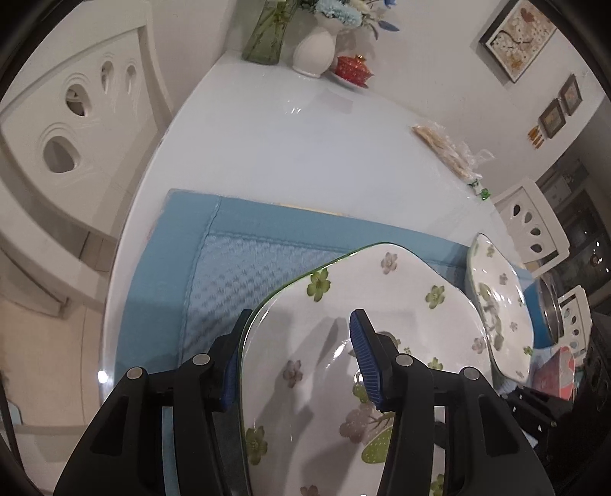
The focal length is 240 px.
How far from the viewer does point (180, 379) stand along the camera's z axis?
2.47 inches

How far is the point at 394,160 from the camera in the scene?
0.329m

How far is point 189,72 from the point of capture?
0.323 metres

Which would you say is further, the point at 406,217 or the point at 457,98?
the point at 457,98

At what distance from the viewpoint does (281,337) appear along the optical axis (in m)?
0.108

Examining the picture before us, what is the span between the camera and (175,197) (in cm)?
14.5

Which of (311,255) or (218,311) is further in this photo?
(311,255)

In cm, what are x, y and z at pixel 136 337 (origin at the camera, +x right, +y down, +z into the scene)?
(-8.7, 4.3, 9.4)

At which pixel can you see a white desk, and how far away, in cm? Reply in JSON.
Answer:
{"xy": [267, 133], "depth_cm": 24.1}

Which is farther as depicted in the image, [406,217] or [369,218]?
[406,217]

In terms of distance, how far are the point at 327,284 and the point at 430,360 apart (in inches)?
4.44

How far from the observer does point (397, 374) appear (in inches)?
2.78

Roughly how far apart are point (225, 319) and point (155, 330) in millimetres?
39

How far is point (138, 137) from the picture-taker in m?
0.234

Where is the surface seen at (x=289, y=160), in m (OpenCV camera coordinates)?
(-0.014, -0.095, 0.225)

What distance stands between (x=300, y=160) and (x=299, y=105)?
0.160 meters

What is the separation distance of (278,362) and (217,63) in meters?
0.524

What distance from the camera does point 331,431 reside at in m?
0.104
